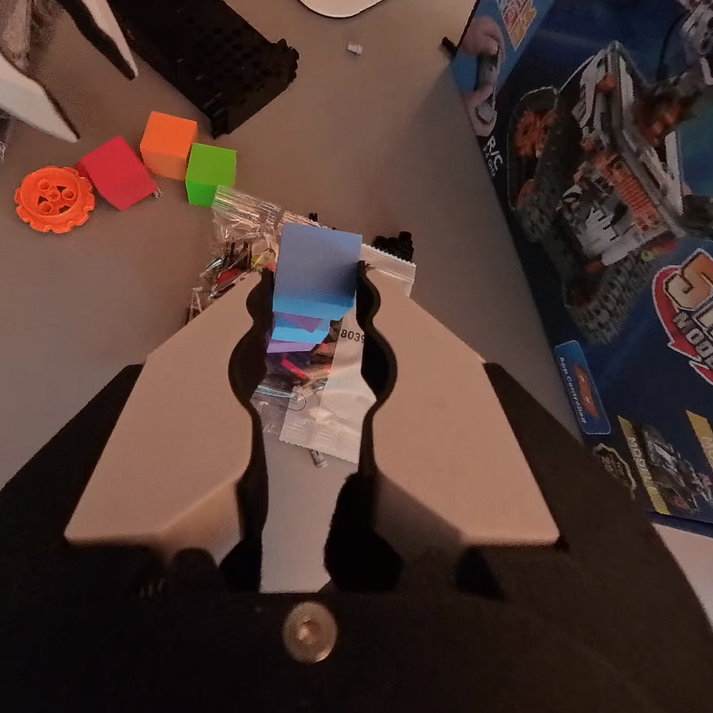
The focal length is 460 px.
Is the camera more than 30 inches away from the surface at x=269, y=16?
No.
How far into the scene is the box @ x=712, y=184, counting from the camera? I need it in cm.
Around 17.6 centimeters.
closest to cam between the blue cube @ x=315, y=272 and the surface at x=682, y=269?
The blue cube @ x=315, y=272.
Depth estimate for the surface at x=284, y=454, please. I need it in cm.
Around 24.6 centimeters.
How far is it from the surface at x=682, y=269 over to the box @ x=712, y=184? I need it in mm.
Around 34 millimeters.
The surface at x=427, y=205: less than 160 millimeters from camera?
No.
